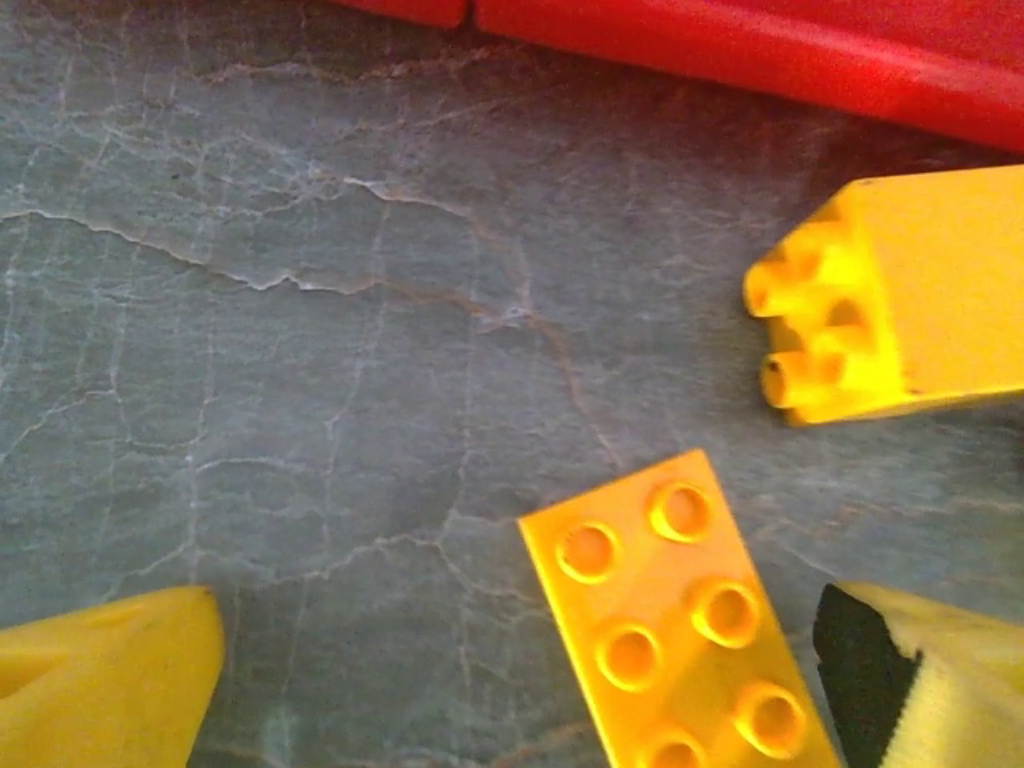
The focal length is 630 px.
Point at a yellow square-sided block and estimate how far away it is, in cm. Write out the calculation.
Position in the image: (688, 676)
Endpoints: (580, 682), (770, 606)
Size in the image = √((770 − 580)² + (682 − 606)²) = 205 px
Actual size ≈ 3.1 cm
Distance = focal length × actual size / size in the image = 630 × 3.1 / 205 = 9.5 cm
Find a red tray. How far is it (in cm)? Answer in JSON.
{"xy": [936, 64], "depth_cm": 8.9}
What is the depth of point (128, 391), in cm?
10.7
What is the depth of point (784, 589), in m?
0.11
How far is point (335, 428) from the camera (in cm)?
10.8
